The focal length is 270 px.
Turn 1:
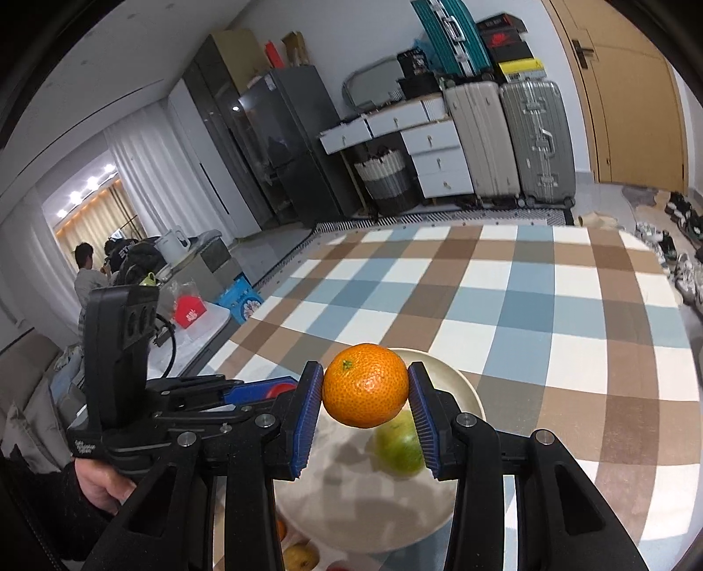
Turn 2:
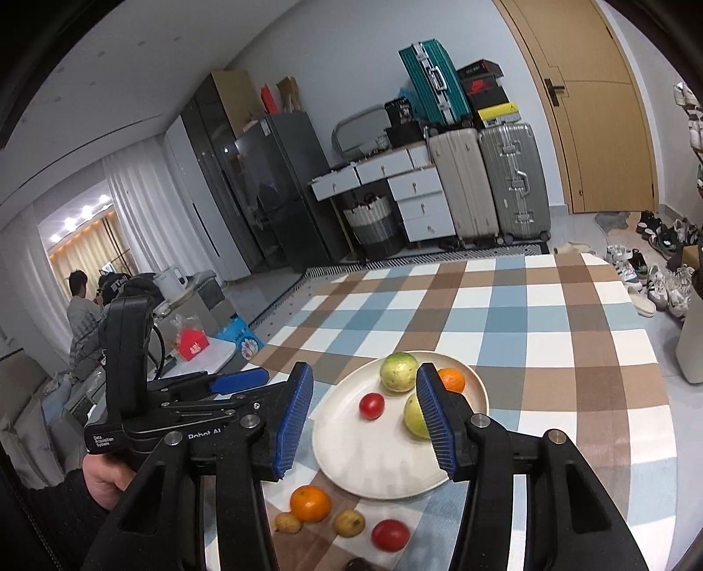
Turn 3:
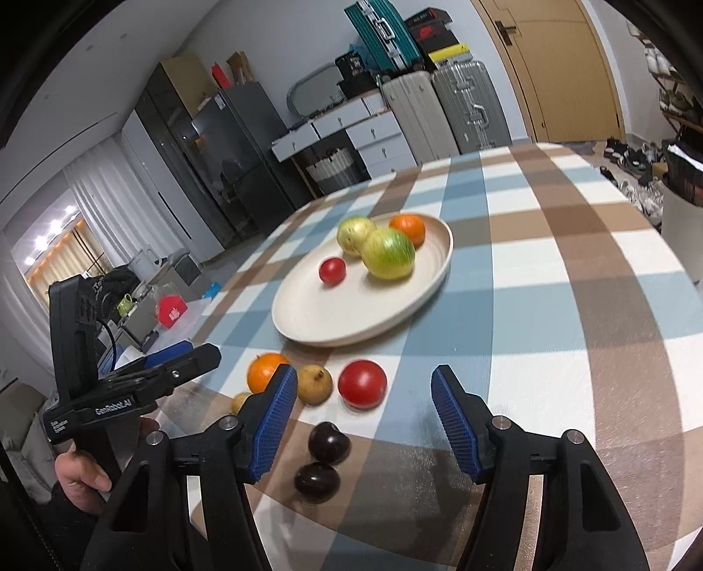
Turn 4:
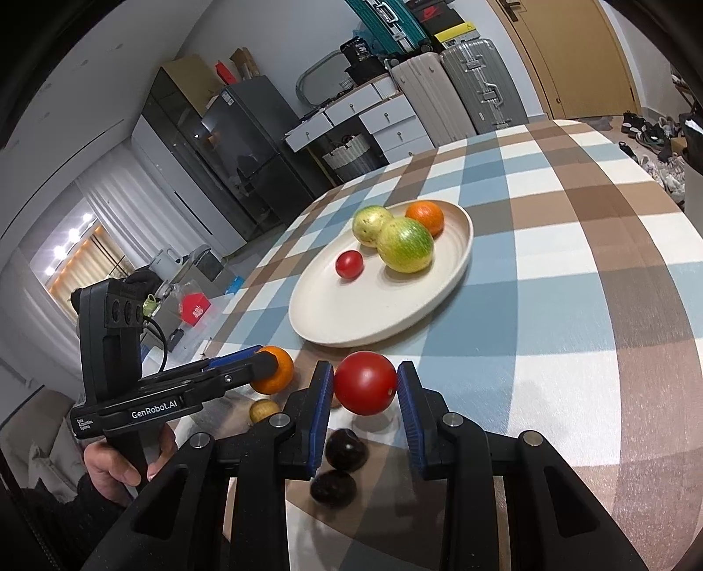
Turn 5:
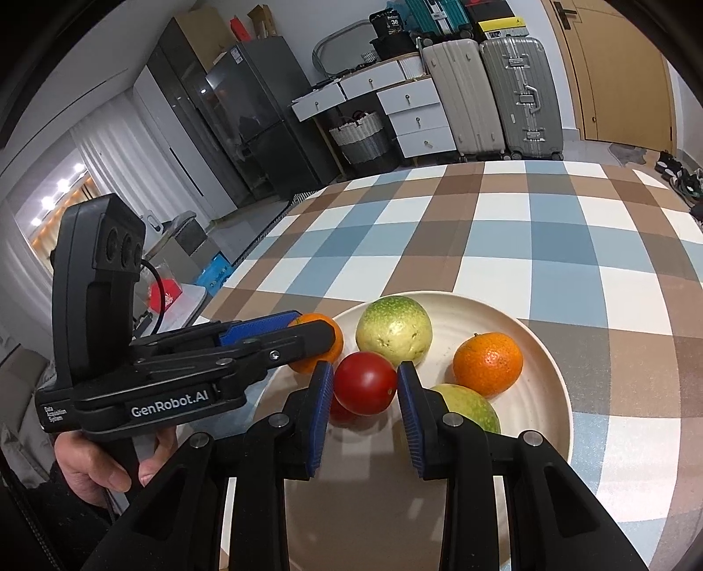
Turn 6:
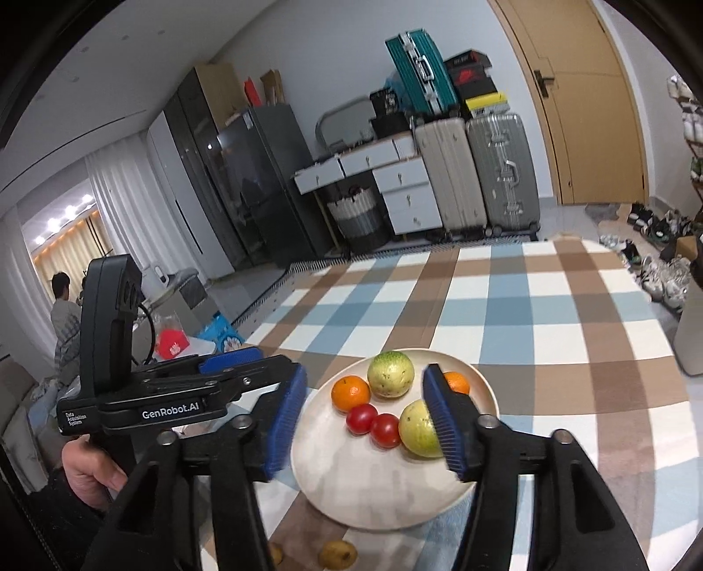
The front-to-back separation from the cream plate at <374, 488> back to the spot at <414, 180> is 53.8 in.
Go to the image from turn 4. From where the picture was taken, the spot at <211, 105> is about 60.5 in away.
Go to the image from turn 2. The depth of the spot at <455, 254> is 67.3 in.
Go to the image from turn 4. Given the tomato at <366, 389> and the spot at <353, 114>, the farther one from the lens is the spot at <353, 114>.
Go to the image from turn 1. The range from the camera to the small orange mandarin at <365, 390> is 4.3 in.
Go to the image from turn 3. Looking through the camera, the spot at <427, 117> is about 52.4 in away.
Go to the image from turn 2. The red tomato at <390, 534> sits 6.2 in from the camera.
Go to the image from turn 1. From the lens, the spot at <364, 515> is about 6.7 in away.
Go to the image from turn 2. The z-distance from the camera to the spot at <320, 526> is 7.9 in.
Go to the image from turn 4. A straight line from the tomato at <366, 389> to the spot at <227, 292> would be 53.7 in long.
